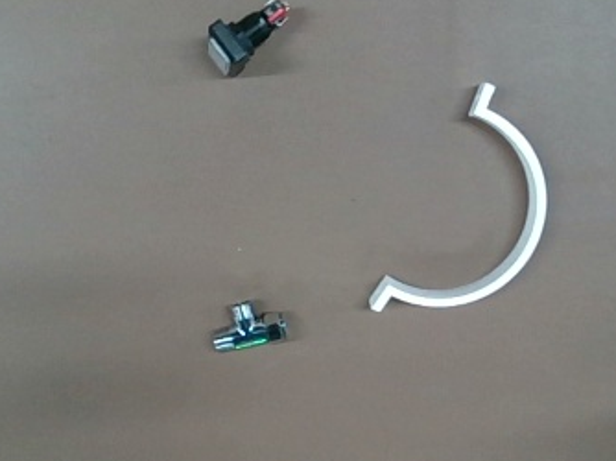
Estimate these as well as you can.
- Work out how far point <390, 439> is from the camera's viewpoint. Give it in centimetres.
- About 60.1 centimetres.
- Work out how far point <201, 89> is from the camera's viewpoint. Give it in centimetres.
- About 56.6 centimetres.
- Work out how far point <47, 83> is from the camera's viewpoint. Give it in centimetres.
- About 56.8 centimetres.
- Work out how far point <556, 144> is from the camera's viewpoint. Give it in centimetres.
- About 56.5 centimetres.
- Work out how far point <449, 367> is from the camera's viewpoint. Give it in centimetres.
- About 59.2 centimetres.
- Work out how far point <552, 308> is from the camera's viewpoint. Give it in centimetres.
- About 58.3 centimetres.
